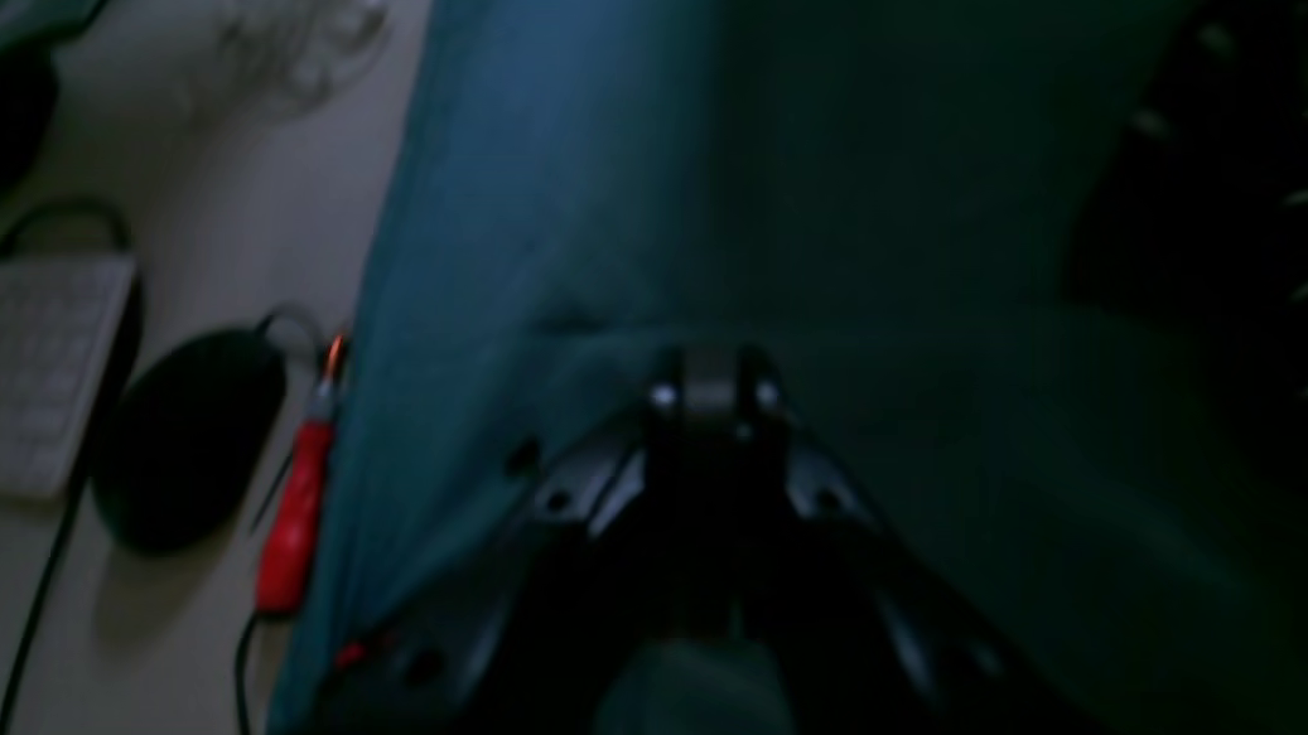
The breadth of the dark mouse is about seven centimetres.
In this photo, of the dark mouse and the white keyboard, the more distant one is the white keyboard.
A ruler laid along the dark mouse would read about eleven centimetres.
